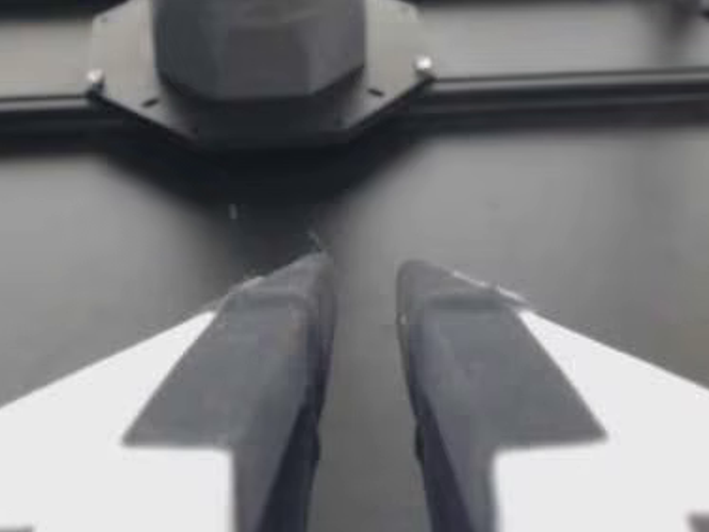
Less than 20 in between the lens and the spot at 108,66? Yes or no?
No
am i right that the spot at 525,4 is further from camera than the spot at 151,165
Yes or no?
Yes
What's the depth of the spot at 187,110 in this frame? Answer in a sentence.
The depth is 25.7 in.
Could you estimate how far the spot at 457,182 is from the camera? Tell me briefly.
Roughly 25.3 in.
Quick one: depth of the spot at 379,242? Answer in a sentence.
I'd say 23.8 in.
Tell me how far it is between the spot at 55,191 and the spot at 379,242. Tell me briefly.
Roughly 6.8 in in a straight line.
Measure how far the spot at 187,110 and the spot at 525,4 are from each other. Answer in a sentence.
My estimate is 10.6 in.
